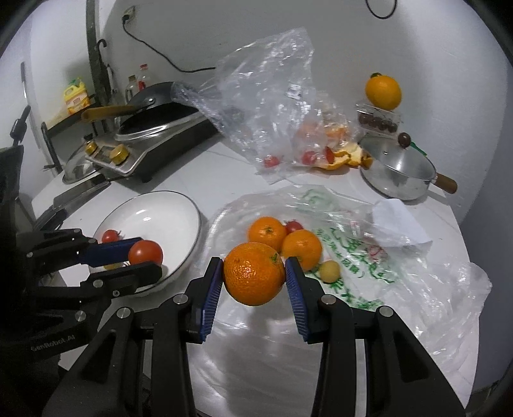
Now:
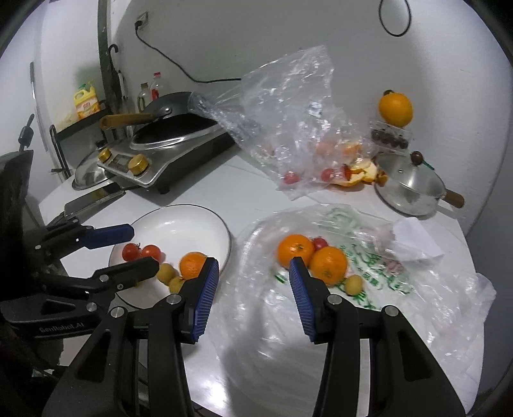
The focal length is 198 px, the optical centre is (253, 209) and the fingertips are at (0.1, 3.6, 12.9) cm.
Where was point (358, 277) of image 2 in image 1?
[334, 263]
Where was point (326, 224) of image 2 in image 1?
[301, 207]
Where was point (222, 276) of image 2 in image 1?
[190, 261]
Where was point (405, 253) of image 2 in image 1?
[387, 238]
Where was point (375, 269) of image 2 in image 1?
[356, 255]
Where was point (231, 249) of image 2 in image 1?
[201, 234]
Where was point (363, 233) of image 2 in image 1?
[339, 215]
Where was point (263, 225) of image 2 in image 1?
[229, 207]
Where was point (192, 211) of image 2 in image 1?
[167, 198]
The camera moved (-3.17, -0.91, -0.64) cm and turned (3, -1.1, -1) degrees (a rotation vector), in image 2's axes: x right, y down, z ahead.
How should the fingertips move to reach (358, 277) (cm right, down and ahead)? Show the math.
Match in image 1: (334, 263)
Lens distortion: too large to triangulate
Depth by eye ≈ 19.5 cm
Right of the camera ≈ 12.1 cm
Down from the camera ≈ 7.8 cm
Offset = (right, down, depth) − fingertips = (12.1, 7.8, 19.5) − (0.1, 3.6, 12.9) = (12.0, 4.2, 6.6) cm
Between the fingers? no
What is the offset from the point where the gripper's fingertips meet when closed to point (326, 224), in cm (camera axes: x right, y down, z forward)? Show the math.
Match in image 1: (301, 207)
Lens distortion: too large to triangulate
Depth by eye ≈ 24.7 cm
Right of the camera ≈ 9.6 cm
Down from the camera ≈ 1.9 cm
Offset = (right, down, depth) − fingertips = (9.6, 1.9, 24.7) − (0.1, 3.6, 12.9) = (9.5, -1.7, 11.8) cm
Between the fingers? no
